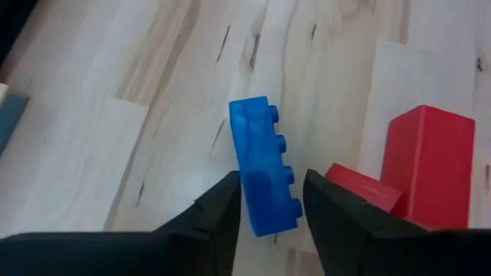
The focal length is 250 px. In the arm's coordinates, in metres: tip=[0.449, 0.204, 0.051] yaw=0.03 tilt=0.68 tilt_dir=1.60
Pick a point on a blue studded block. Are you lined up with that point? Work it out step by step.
Blue studded block: pixel (265, 165)
Where the gripper would land if it went straight down: (270, 184)
Offset right in the picture ≈ -0.002 m
Offset up in the picture ≈ 0.009 m
Picture right, in the arm's axes = (cos(yaw), sin(yaw)) = (cos(0.03), sin(0.03)) = (1.000, 0.030)
Picture up, in the arm's axes = (-sin(yaw), cos(yaw)) = (-0.030, 1.000)
Move = offset right × picture right + offset up × picture up = -0.002 × (1.000, 0.030) + 0.009 × (-0.030, 1.000) = (-0.002, 0.009) m
Goal = tip + move = (0.449, 0.204) + (-0.002, 0.009) = (0.447, 0.213) m
Distance to move = √((-0.002)² + 0.009²) = 0.009 m
Lined up (within 0.02 m)? 0.009 < 0.02, so yes
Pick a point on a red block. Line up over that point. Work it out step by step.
Red block: pixel (430, 165)
Where the gripper would land if it went straight down: (270, 184)
Offset right in the picture ≈ 0.081 m
Offset up in the picture ≈ 0.011 m
Picture right, in the arm's axes = (cos(yaw), sin(yaw)) = (cos(0.03), sin(0.03)) = (1.000, 0.030)
Picture up, in the arm's axes = (-sin(yaw), cos(yaw)) = (-0.030, 1.000)
Move = offset right × picture right + offset up × picture up = 0.081 × (1.000, 0.030) + 0.011 × (-0.030, 1.000) = (0.081, 0.013) m
Goal = tip + move = (0.449, 0.204) + (0.081, 0.013) = (0.530, 0.217) m
Distance to move = √(0.081² + 0.013²) = 0.082 m
Lined up to begin with (within 0.02 m)? 0.082 ≥ 0.02, so no
